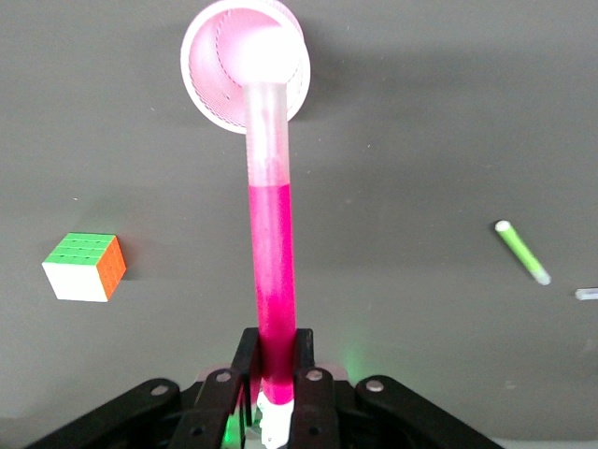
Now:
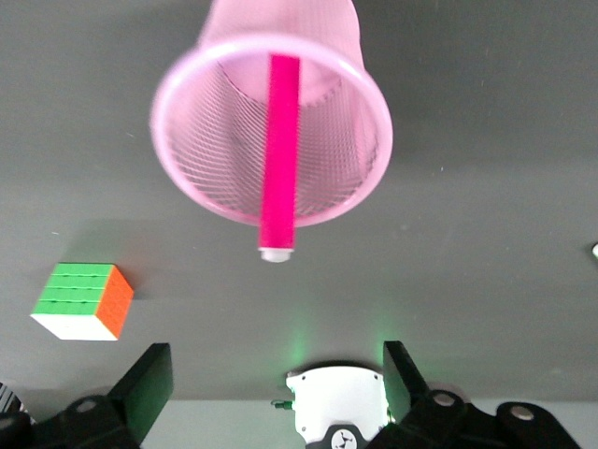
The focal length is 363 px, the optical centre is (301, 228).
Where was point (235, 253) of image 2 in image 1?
[217, 226]
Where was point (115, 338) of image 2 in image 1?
[106, 299]
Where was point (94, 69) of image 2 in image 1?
[139, 59]
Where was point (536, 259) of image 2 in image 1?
[456, 238]
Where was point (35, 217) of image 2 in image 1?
[64, 181]
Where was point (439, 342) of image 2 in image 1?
[395, 343]
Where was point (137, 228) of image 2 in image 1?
[142, 196]
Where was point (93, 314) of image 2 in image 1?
[94, 265]
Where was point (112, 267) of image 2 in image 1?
[113, 236]
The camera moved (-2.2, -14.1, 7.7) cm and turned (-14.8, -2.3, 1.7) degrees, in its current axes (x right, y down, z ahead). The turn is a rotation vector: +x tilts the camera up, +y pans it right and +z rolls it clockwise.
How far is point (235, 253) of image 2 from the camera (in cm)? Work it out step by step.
Match in image 1: (217, 226)
Lens distortion: small
Without the rotation = (217, 226) rotated by (14.8, 2.3, -1.7) degrees = (228, 133)
Parallax in y = 133 - 253 = -120 px
Pixels from centre = 133 - 228 = -95 px
Depth = (focal length * move down - pixels from centre * move ahead) / parallax = (363 * (-14.1) - (-95) * 7.7) / (-120) = (-5118.3 - (-731.5)) / (-120) = -4386.8 / (-120) = 36.6 cm
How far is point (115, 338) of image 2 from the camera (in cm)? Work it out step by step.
Match in image 1: (106, 299)
Lens distortion: small
Without the rotation = (106, 299) rotated by (14.8, 2.3, -1.7) degrees = (128, 209)
Parallax in y = 209 - 338 = -129 px
Pixels from centre = 209 - 228 = -19 px
Depth = (focal length * move down - pixels from centre * move ahead) / parallax = (363 * (-14.1) - (-19) * 7.7) / (-129) = (-5118.3 - (-146.3)) / (-129) = -4972 / (-129) = 38.5 cm
